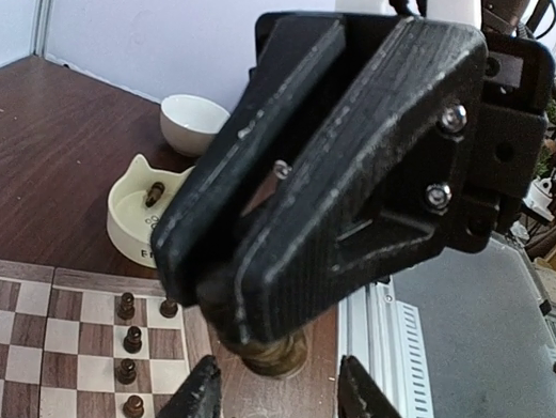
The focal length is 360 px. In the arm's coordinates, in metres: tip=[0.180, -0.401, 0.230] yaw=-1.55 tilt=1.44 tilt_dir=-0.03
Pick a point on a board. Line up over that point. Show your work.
Board: pixel (35, 372)
Spot straight below the gripper: (280, 372)
Gap right in the image ≈ -0.125 m
Gap up in the image ≈ 0.045 m
Image right, in the arm's axes = (cos(yaw), sin(yaw)) = (cos(-1.55), sin(-1.55)) = (0.021, -1.000)
Image up, in the arm's axes = (-sin(yaw), cos(yaw)) = (1.000, 0.021)
Move = gap right · image right + gap up · image up = -0.125 · (0.021, -1.000) + 0.045 · (1.000, 0.021) = (0.042, 0.126) m
Target = tip + move = (0.180, -0.401) + (0.042, 0.126) = (0.222, -0.275) m
Distance to move = √(0.042² + 0.126²) = 0.133 m
Already lined up (within 0.02 m)? 0.133 ≥ 0.02, so no
